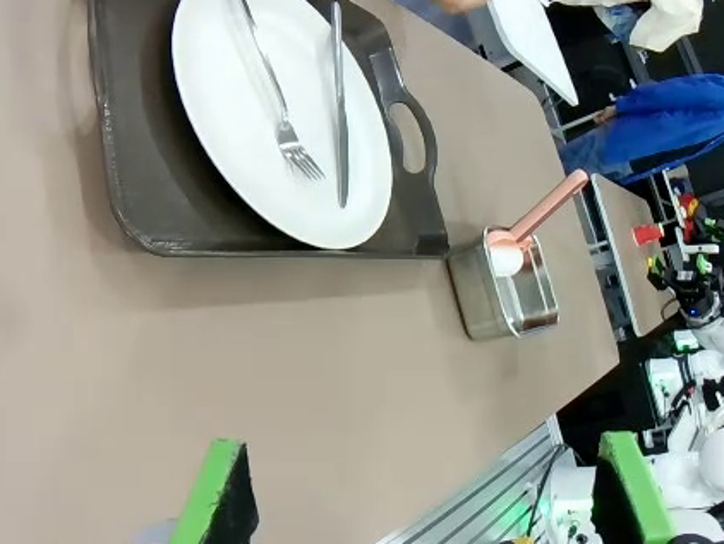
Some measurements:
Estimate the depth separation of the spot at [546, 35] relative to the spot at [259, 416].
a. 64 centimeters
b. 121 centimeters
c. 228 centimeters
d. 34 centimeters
b
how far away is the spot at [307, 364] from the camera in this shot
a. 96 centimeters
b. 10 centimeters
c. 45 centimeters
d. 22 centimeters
c
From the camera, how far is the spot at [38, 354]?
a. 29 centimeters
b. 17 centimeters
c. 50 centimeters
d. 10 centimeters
a
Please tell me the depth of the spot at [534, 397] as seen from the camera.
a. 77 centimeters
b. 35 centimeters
a
